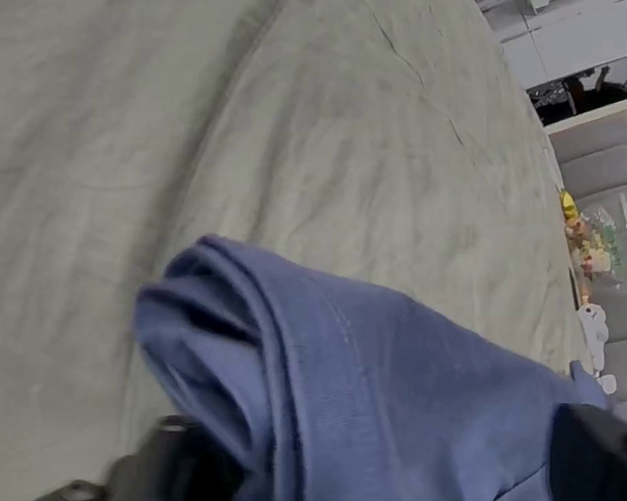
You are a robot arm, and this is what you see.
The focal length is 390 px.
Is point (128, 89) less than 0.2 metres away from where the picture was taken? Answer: yes
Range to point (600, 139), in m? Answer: 1.004 metres
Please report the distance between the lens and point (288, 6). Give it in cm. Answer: 16.3 centimetres
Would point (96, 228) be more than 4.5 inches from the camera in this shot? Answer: no
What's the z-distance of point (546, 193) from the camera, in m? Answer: 0.722 metres
